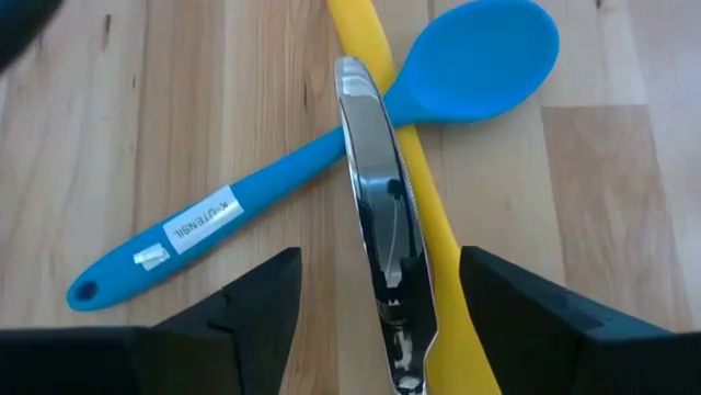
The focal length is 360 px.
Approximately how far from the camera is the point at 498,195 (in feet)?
0.458

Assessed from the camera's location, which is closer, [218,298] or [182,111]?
[218,298]

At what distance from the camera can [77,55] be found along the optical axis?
0.475ft

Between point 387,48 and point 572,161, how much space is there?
0.088m

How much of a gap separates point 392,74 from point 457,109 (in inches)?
1.13

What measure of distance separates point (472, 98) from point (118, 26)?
0.484ft

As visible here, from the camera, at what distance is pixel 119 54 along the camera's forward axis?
14.5 centimetres

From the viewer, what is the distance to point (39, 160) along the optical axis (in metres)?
0.136

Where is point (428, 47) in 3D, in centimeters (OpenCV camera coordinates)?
(2.8, -5.6, 12.9)

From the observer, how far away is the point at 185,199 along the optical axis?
0.135m

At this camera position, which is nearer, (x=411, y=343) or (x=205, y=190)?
(x=411, y=343)

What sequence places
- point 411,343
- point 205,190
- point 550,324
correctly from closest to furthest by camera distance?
point 550,324 → point 411,343 → point 205,190

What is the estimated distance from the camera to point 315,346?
127mm

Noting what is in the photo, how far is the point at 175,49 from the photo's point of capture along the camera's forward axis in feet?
0.481

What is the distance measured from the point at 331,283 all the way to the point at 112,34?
0.451 feet

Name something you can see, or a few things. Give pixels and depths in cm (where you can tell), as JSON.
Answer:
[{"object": "shiny steel utensil handle", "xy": [378, 221], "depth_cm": 11.6}, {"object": "yellow spoon", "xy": [422, 209]}, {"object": "blue spoon", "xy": [330, 155], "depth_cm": 12.5}]

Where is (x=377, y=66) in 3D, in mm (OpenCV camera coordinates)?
(9, -51, 134)

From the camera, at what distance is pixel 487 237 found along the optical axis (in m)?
0.136
